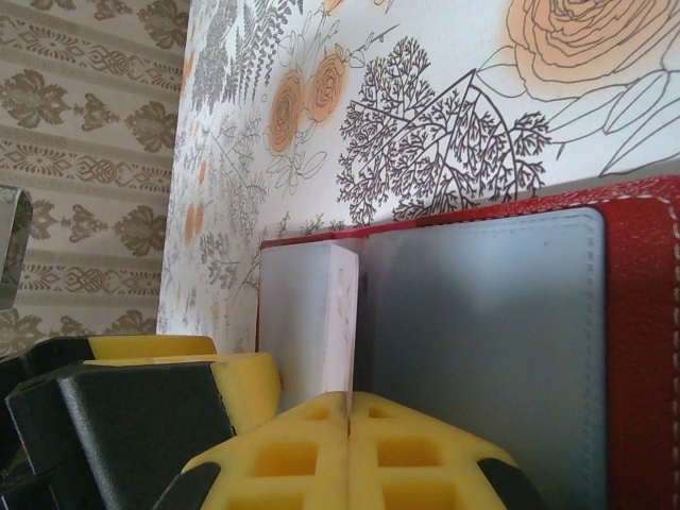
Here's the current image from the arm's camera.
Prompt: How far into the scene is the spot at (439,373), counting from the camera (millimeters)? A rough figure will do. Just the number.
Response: 91

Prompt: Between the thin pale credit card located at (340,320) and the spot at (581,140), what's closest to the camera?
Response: spot at (581,140)

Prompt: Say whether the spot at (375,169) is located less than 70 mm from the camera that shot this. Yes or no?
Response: no

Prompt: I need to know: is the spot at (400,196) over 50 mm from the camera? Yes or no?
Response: yes

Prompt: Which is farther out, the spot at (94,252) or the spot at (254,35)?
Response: spot at (94,252)

